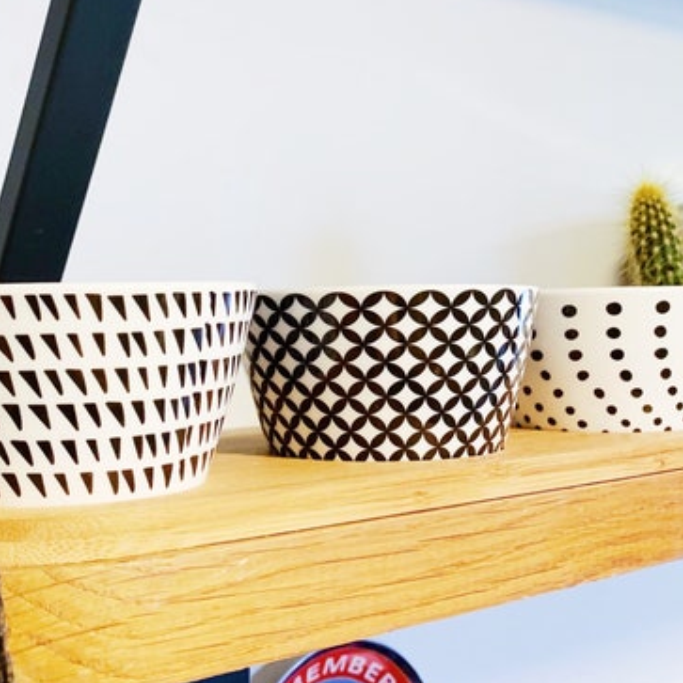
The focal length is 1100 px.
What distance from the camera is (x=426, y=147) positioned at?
2.26ft

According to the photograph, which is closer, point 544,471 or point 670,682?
point 544,471

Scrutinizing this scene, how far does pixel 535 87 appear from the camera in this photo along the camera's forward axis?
2.45 ft

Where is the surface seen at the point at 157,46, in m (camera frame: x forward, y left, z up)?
(0.58, 0.10, 0.16)

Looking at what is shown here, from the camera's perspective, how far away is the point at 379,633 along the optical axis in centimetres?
34

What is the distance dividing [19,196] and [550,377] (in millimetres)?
252

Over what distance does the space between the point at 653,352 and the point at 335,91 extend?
262mm

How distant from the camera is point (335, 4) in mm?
648

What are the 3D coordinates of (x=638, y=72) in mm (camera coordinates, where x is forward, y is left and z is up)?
(818, -222, 201)

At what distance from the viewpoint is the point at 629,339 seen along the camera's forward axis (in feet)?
1.61

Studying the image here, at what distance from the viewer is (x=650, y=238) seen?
27.3 inches

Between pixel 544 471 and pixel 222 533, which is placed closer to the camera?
pixel 222 533

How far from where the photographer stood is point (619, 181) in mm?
801

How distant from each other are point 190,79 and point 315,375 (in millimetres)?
239

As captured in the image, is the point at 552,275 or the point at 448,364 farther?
the point at 552,275

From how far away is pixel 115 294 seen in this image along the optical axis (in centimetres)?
31

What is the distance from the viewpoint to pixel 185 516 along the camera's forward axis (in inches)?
12.5

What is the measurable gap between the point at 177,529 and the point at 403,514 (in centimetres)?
8

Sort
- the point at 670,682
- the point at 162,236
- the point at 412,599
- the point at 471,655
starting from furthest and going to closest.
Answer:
the point at 670,682 → the point at 471,655 → the point at 162,236 → the point at 412,599

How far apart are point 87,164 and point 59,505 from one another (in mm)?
135

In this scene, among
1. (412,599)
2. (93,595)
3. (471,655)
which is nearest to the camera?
(93,595)

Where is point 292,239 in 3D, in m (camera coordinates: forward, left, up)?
(0.63, 0.03, 0.06)

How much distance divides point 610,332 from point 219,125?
243mm
